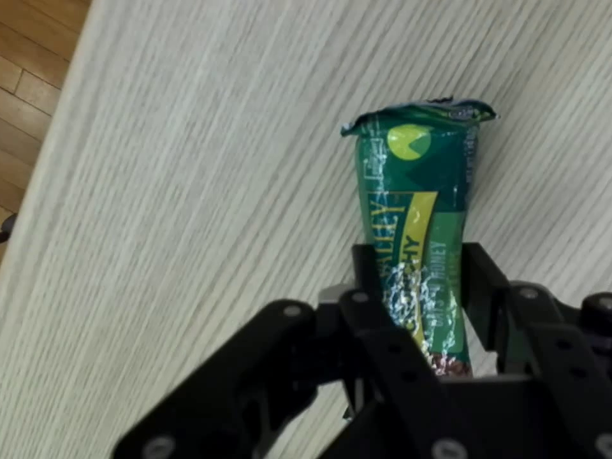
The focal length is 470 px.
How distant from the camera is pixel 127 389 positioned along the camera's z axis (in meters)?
0.245

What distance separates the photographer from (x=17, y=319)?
243mm

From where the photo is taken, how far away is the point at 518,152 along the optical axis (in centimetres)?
18.9

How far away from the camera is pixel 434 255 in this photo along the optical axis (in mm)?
158

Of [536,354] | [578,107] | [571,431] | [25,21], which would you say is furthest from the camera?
[25,21]

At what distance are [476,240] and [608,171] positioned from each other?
0.060m

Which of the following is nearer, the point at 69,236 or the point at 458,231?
the point at 458,231

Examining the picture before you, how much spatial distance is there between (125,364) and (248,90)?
0.150 m

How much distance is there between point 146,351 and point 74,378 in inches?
1.71

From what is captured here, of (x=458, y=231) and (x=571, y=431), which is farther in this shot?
(x=458, y=231)

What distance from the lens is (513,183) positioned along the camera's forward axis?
19.3 cm

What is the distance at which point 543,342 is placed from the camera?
0.310ft

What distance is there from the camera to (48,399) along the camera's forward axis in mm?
253

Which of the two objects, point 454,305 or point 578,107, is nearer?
point 454,305

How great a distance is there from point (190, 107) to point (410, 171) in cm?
10.5

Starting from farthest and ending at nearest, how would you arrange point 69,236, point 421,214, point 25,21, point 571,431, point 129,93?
point 25,21 > point 69,236 > point 129,93 > point 421,214 > point 571,431

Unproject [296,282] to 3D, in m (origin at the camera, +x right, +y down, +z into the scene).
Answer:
(-0.004, 0.025, 0.217)

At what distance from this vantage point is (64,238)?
0.749ft

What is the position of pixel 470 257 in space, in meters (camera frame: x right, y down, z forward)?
(0.055, 0.010, 0.153)

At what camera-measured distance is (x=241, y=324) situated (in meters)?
0.227

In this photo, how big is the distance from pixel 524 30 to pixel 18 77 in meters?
1.051

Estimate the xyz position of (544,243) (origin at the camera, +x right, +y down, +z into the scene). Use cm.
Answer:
(10.4, 0.6, 19.7)

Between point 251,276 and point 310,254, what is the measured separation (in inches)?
1.19
